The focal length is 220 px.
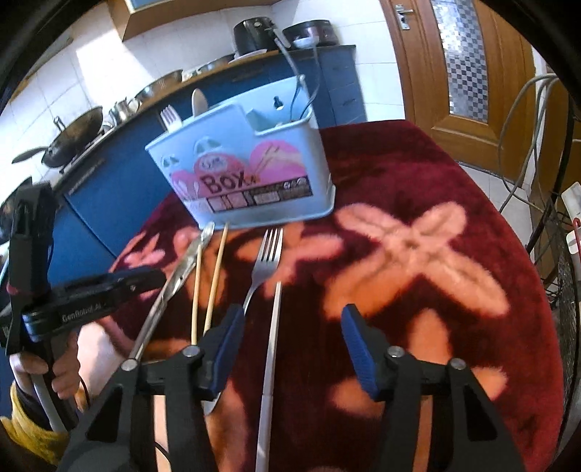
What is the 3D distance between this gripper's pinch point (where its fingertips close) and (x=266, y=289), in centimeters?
5.6

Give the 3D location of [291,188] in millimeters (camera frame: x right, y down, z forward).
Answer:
(0, -63, 213)

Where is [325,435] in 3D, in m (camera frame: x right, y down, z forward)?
(0.019, 0.104, 0.094)

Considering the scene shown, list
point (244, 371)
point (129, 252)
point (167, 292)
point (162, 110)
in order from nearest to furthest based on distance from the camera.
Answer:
1. point (244, 371)
2. point (167, 292)
3. point (129, 252)
4. point (162, 110)

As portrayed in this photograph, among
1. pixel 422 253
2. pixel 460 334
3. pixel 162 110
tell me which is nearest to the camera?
pixel 460 334

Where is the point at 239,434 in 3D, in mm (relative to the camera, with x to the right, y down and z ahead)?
(-33, 118, 106)

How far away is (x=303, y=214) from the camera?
0.776 feet

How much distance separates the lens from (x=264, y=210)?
0.240m

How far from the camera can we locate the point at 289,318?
0.510 ft

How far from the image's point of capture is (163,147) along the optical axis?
0.194 metres

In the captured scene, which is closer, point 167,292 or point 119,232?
point 167,292

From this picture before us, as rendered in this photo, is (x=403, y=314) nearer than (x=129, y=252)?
Yes

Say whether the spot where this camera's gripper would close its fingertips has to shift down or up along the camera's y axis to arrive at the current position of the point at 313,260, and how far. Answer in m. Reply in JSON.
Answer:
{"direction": "up", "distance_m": 0.030}

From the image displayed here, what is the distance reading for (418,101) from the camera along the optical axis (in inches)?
37.94

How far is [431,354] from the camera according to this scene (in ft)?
0.343

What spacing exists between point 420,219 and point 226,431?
9.48 inches

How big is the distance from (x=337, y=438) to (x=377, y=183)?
0.833 ft

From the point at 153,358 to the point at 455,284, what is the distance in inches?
10.31

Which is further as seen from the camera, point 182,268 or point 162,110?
point 162,110

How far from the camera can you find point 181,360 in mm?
67

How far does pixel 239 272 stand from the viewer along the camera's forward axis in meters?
0.205

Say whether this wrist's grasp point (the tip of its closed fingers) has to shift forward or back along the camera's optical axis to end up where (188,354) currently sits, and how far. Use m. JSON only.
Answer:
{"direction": "back", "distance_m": 0.059}

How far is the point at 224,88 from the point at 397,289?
0.826 meters

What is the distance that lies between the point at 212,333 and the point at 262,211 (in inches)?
6.89

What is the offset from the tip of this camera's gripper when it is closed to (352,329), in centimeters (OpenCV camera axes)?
(2.6, -0.2, -3.4)

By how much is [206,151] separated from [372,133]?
0.995ft

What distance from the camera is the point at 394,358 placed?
0.069 meters
